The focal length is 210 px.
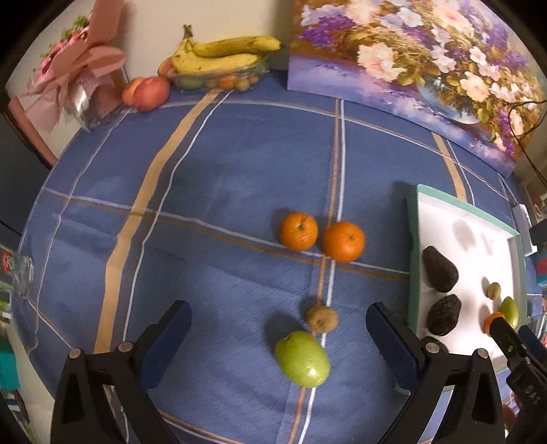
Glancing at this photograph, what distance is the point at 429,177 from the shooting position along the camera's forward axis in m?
0.234

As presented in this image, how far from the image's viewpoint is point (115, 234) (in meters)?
0.201

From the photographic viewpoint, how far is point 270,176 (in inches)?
9.00

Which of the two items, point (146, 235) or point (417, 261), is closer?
point (417, 261)

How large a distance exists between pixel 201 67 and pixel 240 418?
0.485 m

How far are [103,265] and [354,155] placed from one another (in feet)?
1.124

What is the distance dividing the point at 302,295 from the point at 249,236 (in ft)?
0.251

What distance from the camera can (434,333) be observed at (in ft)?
0.492

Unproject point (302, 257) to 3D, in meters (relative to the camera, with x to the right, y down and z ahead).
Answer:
(0.025, 0.016, 0.198)

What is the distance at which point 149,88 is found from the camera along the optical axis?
0.831 ft

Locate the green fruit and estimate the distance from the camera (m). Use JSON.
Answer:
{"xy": [303, 359], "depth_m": 0.136}

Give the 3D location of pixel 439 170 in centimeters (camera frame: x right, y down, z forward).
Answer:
(25.2, -10.7, 24.0)

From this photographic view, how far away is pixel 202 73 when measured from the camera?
262mm

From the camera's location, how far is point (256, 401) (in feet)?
0.482

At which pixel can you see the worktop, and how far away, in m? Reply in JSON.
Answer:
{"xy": [212, 191], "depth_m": 0.221}

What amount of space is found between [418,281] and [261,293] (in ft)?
0.494

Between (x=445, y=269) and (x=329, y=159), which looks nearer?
(x=445, y=269)

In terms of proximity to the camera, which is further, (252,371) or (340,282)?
(340,282)

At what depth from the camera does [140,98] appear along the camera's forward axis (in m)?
0.257
